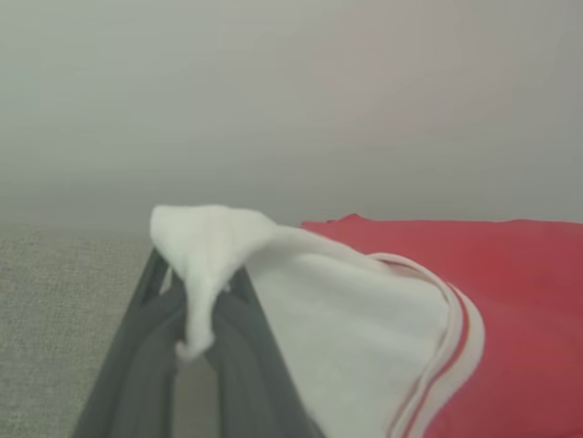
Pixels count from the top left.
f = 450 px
Seen from the camera, the point at (518, 70) lies at a depth of 39 cm.
From the lens, the point at (431, 118) is about 41 cm away.
When the point at (207, 29) and the point at (434, 81) are compared by distance to the camera, the closer is the point at (207, 29).
The point at (207, 79) is at a depth of 35 cm.
The camera is separated from the point at (236, 66) by 35 cm.
Measured from the camera, the point at (289, 44) is 35 cm away.
A straight line from the point at (289, 44) to the point at (518, 70) would be 19 cm long.
